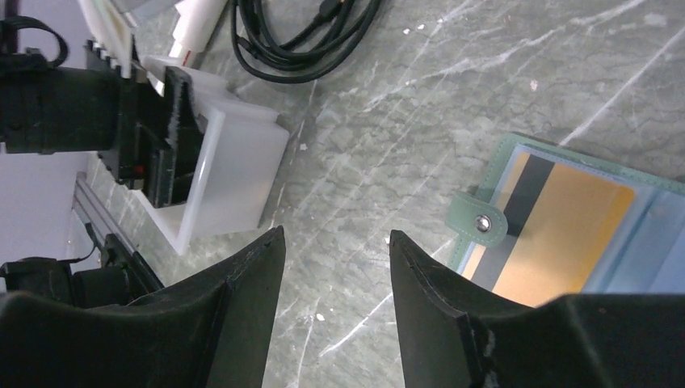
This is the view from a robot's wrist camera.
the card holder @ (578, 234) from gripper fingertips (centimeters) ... 12
